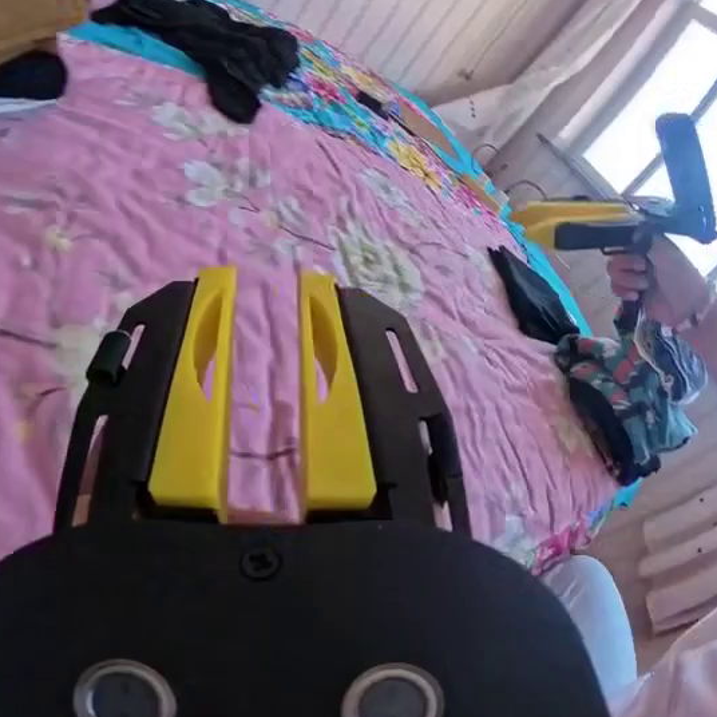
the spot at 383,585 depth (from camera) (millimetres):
54
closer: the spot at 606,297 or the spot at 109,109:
spot at 109,109
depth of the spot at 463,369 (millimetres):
565
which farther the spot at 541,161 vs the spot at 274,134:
spot at 541,161
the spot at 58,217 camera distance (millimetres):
251
